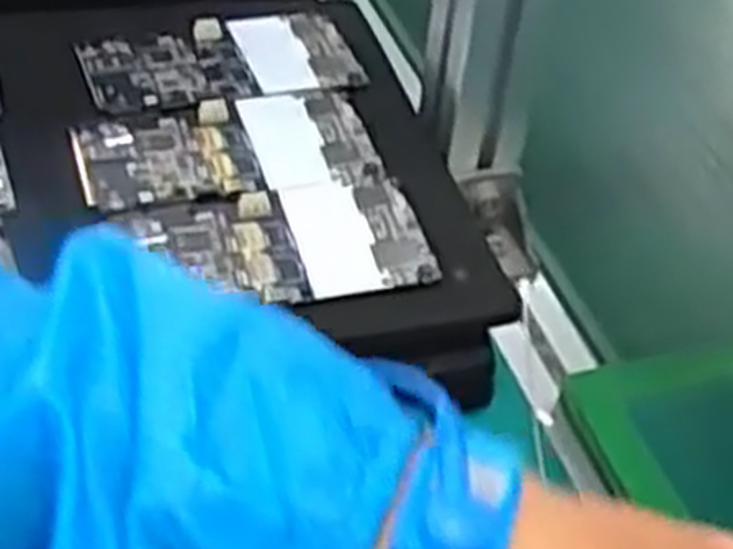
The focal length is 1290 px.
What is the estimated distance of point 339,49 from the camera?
639mm

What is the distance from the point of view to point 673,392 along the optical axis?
551mm

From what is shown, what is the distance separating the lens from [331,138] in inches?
23.30

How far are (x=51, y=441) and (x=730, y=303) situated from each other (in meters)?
0.49

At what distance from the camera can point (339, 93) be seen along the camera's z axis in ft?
2.05

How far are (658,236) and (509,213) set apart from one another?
10.3cm

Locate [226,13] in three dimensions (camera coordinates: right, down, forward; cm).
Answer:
(-7.2, -13.4, 66.2)

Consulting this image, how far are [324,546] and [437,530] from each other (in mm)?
31

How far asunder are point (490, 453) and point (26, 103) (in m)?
0.39

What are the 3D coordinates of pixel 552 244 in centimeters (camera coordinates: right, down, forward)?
(9.1, -1.5, 63.5)

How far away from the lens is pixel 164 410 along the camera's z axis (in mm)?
286

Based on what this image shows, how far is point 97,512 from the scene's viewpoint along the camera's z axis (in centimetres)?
30.2

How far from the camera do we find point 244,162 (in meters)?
0.57

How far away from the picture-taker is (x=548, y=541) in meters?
0.31

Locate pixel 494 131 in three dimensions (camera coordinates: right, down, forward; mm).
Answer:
(60, -67, 608)

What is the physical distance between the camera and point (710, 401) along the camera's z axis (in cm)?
54.7
